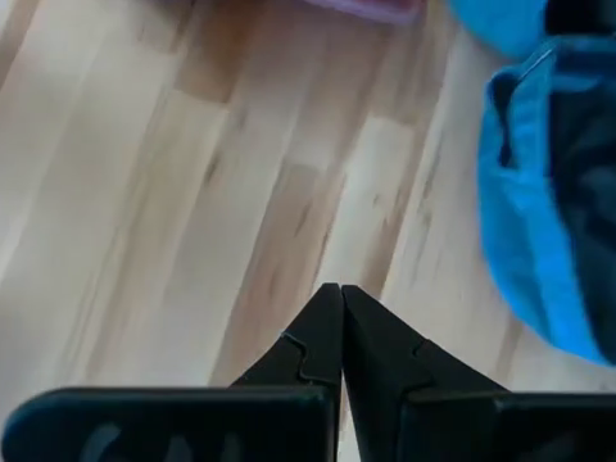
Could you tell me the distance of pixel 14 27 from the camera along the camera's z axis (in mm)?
261

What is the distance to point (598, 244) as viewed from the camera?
28.1 cm

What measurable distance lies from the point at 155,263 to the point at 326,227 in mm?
109

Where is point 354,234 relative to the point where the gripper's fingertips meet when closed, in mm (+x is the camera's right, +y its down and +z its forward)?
(20, -18, 163)

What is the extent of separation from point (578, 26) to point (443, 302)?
0.625ft

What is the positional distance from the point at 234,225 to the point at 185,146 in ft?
0.194

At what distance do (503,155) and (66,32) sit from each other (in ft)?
0.923

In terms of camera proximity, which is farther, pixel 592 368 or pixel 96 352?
pixel 592 368

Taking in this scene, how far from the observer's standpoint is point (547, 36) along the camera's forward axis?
0.251 m

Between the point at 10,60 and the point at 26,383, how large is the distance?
0.197 meters

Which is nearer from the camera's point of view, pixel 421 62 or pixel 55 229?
pixel 55 229

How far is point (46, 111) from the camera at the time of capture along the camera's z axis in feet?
0.844

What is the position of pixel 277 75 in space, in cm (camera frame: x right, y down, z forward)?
(-2.0, -10.4, 27.8)

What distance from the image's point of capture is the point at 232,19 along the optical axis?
0.278 meters

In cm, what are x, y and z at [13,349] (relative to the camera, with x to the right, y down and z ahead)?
(-17.2, 6.9, 24.0)

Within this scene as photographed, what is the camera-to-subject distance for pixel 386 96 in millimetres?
285

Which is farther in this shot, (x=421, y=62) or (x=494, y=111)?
(x=421, y=62)

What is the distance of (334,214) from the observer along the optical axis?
0.272m

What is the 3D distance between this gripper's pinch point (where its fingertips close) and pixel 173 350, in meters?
0.176

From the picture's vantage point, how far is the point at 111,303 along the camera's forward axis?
249 mm

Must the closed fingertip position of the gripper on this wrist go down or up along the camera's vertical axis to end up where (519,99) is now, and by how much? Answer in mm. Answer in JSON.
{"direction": "up", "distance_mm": 91}

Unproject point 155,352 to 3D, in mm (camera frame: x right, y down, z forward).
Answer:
(-92, 73, 249)

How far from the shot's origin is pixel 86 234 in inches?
9.92

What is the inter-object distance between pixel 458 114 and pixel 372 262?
12.2 cm

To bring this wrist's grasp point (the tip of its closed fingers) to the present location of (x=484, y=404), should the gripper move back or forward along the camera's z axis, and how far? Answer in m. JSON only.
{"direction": "back", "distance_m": 0.070}
